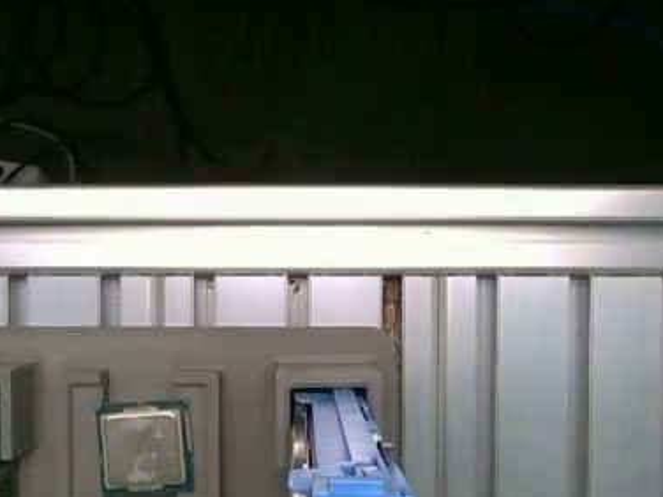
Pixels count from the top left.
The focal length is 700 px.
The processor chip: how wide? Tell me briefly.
About 3.5 centimetres, judging by the image.
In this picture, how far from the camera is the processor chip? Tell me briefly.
Its depth is about 27.5 centimetres.
